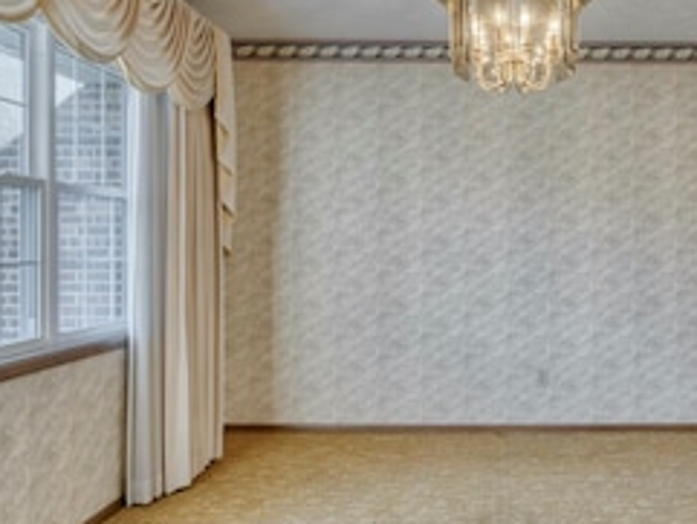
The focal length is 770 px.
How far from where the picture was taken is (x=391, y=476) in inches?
167

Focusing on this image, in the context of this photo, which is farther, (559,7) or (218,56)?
(218,56)

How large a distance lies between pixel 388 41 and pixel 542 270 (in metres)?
1.79

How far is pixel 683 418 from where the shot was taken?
4826 millimetres

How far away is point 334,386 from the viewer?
5.20 metres

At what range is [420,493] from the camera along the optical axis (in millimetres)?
3926

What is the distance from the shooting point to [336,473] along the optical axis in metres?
4.34

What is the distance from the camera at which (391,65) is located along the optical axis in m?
5.06

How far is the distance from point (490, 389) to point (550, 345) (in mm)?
491

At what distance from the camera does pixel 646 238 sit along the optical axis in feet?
15.8

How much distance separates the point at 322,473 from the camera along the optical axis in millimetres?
4356

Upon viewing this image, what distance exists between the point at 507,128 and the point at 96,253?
100 inches

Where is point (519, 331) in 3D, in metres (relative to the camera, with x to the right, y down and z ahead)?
(1.15, 0.46, 4.98)

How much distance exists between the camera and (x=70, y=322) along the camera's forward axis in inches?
150

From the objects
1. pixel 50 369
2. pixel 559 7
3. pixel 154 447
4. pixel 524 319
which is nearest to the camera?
pixel 559 7

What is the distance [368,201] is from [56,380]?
7.44 feet

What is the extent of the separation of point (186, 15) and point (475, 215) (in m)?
2.08

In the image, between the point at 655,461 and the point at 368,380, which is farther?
the point at 368,380

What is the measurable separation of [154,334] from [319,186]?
159 cm

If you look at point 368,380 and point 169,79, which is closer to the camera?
point 169,79

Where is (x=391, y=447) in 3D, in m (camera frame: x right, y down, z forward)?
(0.31, 1.13, 4.79)

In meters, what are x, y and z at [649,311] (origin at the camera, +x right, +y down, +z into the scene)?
(2.01, 0.33, 4.84)

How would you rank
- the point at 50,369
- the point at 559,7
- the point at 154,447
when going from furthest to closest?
the point at 154,447, the point at 50,369, the point at 559,7
